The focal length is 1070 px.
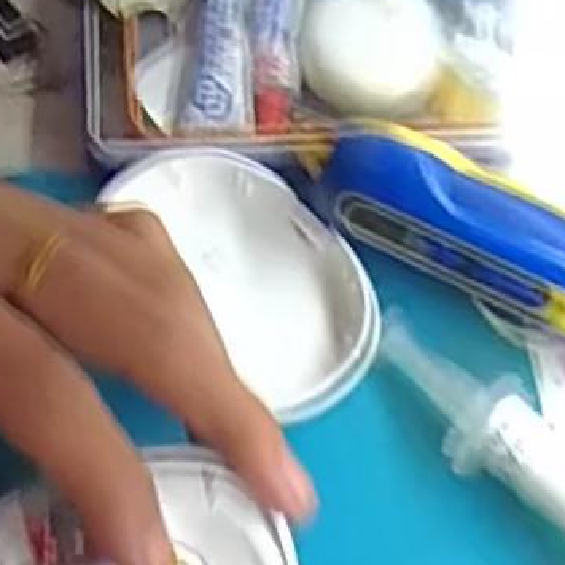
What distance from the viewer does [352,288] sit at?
31.7 cm

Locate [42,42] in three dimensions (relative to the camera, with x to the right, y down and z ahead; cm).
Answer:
(-8.2, -8.2, 35.9)

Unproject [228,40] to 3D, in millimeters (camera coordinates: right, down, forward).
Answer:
(-17, -78, 342)

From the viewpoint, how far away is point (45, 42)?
1.178 feet

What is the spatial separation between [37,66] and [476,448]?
0.620 ft

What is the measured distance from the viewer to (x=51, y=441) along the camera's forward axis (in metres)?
0.215

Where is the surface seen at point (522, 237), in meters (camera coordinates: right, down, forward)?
(0.066, -0.012, 0.298)

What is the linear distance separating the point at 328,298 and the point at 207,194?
4.8cm

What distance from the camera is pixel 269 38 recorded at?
349mm

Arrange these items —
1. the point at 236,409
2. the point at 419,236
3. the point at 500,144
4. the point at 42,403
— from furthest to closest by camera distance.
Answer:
the point at 500,144 → the point at 419,236 → the point at 236,409 → the point at 42,403

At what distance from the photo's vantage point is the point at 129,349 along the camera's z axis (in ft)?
0.780

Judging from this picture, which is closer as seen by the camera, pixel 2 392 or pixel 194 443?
pixel 2 392

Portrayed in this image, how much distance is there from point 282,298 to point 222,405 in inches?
3.11

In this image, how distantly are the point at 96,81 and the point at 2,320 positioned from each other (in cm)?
14.8

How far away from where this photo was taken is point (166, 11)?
0.356 metres

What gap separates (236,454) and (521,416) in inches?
3.36

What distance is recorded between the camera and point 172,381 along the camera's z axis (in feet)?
0.787

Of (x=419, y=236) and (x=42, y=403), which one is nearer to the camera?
(x=42, y=403)

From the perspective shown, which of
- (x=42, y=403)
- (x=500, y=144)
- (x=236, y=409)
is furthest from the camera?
(x=500, y=144)

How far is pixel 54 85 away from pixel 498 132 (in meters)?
0.146

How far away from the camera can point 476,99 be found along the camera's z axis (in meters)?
0.343

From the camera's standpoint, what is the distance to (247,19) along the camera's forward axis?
1.159 feet

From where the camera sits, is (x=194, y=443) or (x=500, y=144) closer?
(x=194, y=443)
